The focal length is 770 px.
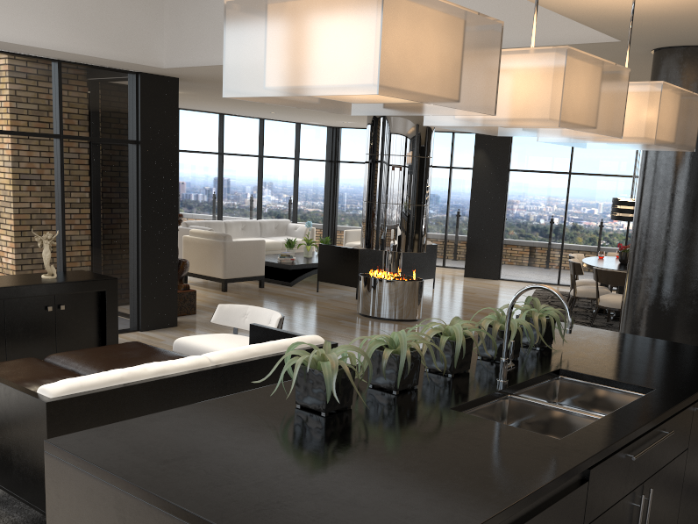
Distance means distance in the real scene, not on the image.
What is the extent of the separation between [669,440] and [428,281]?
36.1ft

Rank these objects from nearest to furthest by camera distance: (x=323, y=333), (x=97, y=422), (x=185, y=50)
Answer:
(x=97, y=422) → (x=185, y=50) → (x=323, y=333)

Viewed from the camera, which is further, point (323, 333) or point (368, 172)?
point (368, 172)

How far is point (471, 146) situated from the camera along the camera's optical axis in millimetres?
15721

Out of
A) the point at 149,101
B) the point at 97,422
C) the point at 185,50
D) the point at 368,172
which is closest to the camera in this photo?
the point at 97,422

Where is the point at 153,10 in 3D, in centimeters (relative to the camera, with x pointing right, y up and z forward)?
(-185, 238, 766)

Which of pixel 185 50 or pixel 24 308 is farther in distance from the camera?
pixel 185 50

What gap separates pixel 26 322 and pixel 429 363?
490cm

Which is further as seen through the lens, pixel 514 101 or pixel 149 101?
pixel 149 101

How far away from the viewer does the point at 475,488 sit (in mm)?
1983

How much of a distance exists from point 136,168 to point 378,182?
2.99 metres

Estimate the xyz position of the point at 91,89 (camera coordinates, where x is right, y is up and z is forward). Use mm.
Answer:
(-2553, 1694, 7953)

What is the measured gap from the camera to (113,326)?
7.48 m

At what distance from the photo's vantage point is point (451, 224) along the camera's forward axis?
16.0 meters

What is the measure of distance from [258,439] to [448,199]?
45.7 ft

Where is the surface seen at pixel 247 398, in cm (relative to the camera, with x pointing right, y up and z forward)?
(-35, -48, 269)

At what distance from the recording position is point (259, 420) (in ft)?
8.04

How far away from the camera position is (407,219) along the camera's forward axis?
9.74 m

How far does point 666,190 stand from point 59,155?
220 inches

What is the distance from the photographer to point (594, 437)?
2.44 m

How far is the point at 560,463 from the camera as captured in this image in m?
2.19

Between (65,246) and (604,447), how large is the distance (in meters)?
6.60

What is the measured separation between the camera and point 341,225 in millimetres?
16778
